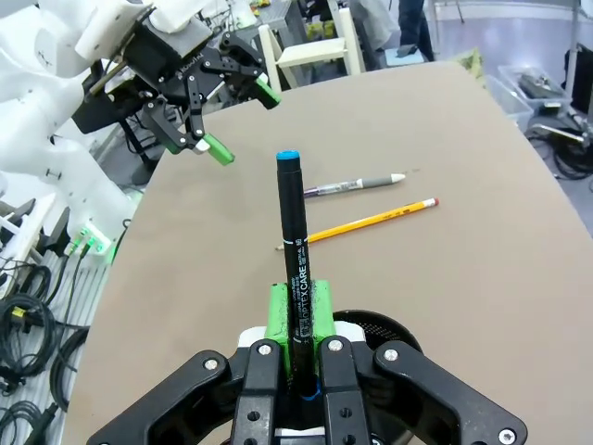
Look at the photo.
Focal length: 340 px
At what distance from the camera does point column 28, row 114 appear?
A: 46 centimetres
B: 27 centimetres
A: 46 centimetres
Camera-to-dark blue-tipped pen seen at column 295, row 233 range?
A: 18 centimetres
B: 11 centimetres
B: 11 centimetres
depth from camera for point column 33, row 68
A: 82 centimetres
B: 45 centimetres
B: 45 centimetres
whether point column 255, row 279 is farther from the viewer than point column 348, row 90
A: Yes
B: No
B: No
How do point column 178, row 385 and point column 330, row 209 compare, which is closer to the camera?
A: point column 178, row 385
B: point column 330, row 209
A: point column 178, row 385
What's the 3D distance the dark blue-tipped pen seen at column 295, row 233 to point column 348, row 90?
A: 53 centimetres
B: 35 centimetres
A: 53 centimetres
